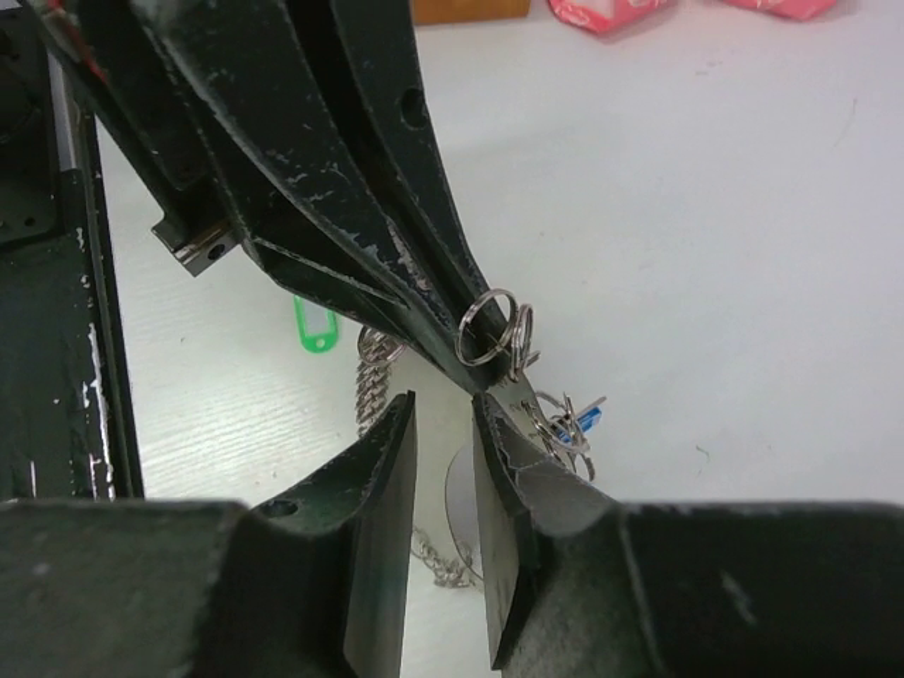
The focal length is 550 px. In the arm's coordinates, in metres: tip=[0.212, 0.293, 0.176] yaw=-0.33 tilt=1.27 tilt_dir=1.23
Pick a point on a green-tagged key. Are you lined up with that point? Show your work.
Green-tagged key: at (318, 325)
Going straight down, the gripper lands at: (427, 482)
Error right in the picture: about -0.067 m
Error up in the picture: about 0.092 m
Picture right, in the arm's axes = (cos(yaw), sin(yaw)) = (cos(-0.33), sin(-0.33)) = (0.946, -0.324)
Picture up, in the arm's axes = (-sin(yaw), cos(yaw)) = (0.324, 0.946)
Move = error right * picture right + error up * picture up = -0.067 * (0.946, -0.324) + 0.092 * (0.324, 0.946) = (-0.034, 0.109) m
New position = tip + move = (0.212, 0.293) + (-0.034, 0.109) = (0.178, 0.402) m
Distance to move = sqrt((-0.034)^2 + 0.109^2) = 0.114 m
Lined up (within 0.02 m)? 0.114 >= 0.02, so no
